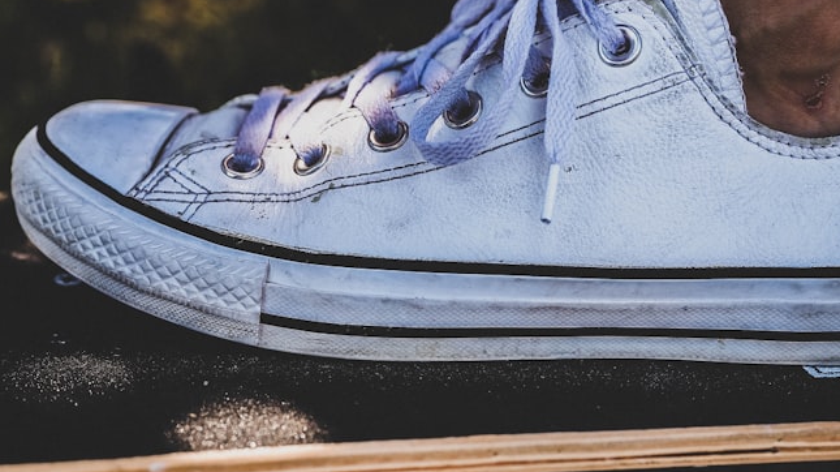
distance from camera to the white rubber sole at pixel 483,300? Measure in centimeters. I'd estimate 51.2cm.
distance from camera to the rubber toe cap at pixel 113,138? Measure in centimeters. I'd estimate 53.3cm.
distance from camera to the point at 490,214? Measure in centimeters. I'd estimate 50.9cm.
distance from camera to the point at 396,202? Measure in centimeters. I'd estimate 51.2cm.
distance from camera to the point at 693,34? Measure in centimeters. I'd estimate 50.1cm.
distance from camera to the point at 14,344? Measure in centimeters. I'd estimate 51.2cm.
